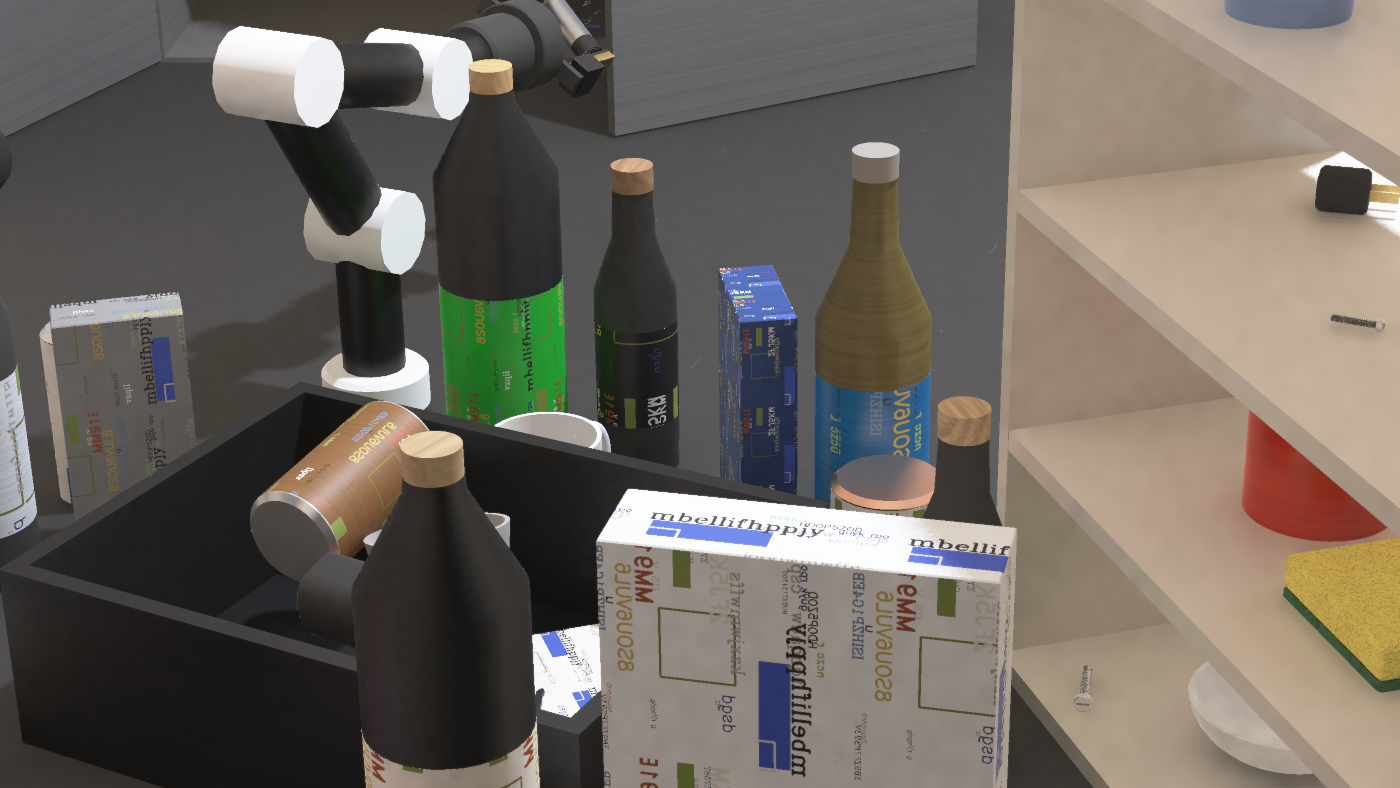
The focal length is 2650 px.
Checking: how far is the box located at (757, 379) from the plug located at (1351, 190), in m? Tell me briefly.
About 0.4 meters.
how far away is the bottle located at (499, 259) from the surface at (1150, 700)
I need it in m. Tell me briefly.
Straight line: 0.5 meters.
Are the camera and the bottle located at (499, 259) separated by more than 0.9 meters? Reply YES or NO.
YES
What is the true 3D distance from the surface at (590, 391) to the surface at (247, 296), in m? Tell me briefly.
Approximately 0.4 meters.
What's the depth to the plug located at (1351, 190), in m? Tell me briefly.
Estimated at 1.5 meters.
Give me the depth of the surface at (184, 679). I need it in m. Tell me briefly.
Looks like 1.5 meters.
